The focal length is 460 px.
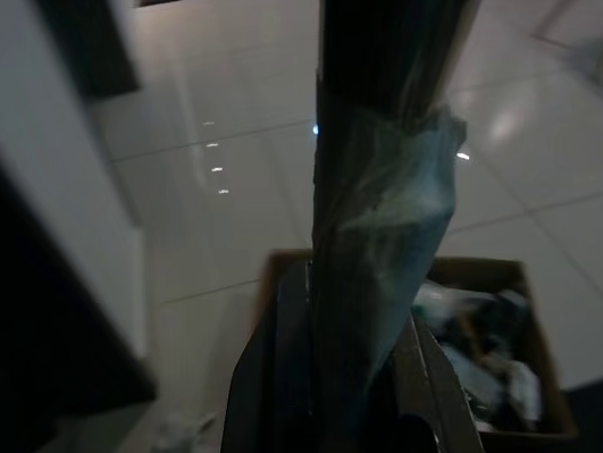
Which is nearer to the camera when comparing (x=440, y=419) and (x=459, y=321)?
(x=440, y=419)

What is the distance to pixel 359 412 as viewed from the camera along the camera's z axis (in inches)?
2.64

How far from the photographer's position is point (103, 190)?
731 millimetres

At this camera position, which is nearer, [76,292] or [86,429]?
[76,292]

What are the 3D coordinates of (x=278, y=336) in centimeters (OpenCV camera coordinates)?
(-0.4, 1.8, 7.2)

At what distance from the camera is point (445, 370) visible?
0.233 ft

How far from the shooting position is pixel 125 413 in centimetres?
78.3

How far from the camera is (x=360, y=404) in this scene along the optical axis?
6.6 cm

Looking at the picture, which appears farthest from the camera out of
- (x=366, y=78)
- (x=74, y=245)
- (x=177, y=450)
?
(x=177, y=450)

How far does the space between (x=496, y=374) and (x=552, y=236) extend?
42.9 centimetres

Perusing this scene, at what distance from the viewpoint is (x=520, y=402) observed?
0.613 meters

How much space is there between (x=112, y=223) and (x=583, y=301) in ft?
2.882

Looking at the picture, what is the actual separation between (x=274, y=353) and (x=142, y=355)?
0.740 meters

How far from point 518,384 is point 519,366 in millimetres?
38

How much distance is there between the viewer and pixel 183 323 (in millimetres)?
869

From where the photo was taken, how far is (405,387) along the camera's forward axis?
0.218 feet

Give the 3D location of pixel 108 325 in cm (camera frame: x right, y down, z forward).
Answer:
(-27.4, 14.0, 63.6)

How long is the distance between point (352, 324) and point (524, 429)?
68.7cm

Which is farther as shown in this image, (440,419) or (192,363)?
(192,363)

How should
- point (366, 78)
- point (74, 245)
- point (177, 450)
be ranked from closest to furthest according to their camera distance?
point (366, 78) → point (74, 245) → point (177, 450)

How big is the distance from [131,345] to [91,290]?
16.8cm

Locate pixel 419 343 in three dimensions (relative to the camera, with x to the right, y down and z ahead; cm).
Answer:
(2.0, 2.0, 7.5)

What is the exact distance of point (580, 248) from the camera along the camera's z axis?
3.070 ft
